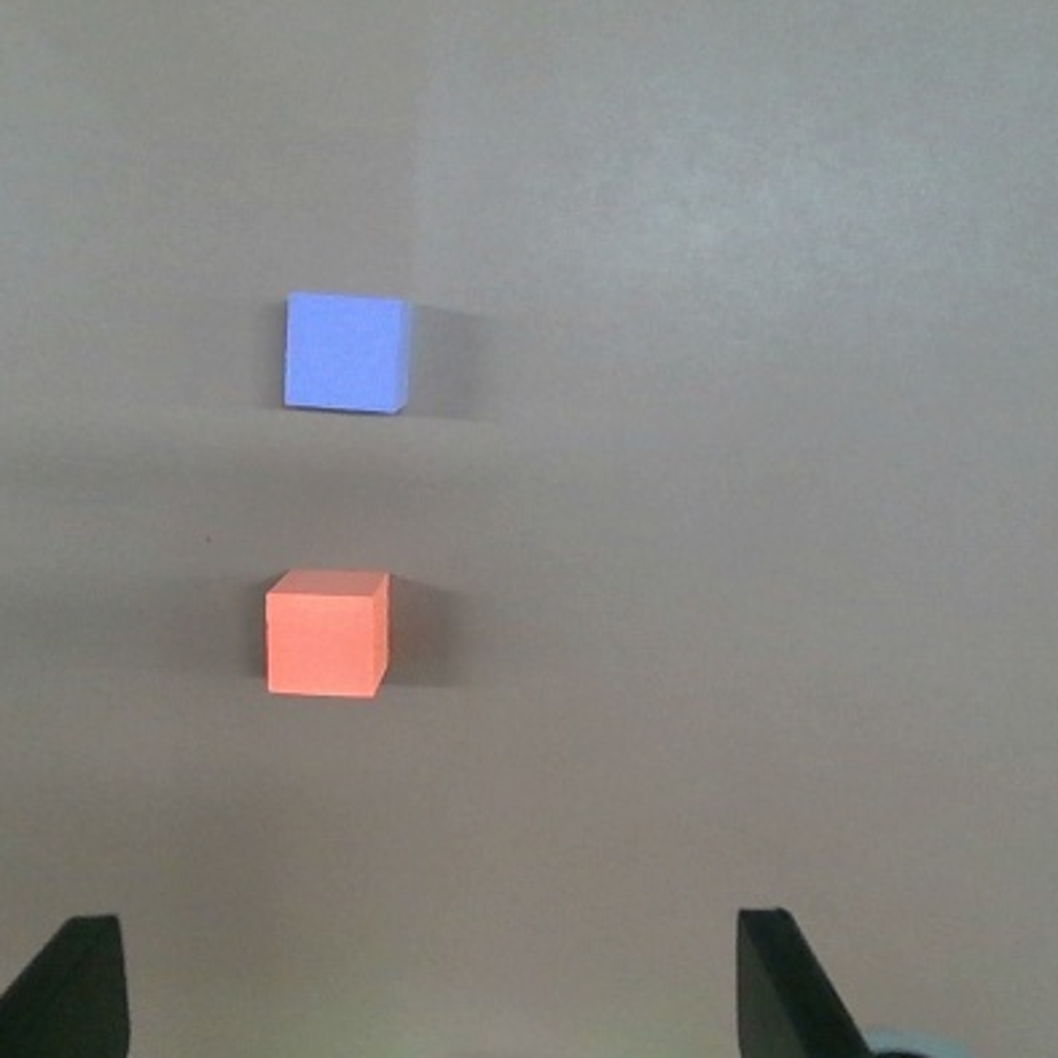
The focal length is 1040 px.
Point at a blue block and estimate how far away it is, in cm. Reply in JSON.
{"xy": [347, 345], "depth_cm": 55.9}
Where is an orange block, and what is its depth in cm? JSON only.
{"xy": [323, 613], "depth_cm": 59.1}
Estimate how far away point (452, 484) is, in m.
0.63
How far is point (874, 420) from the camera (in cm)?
61.4
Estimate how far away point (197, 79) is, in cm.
58.7
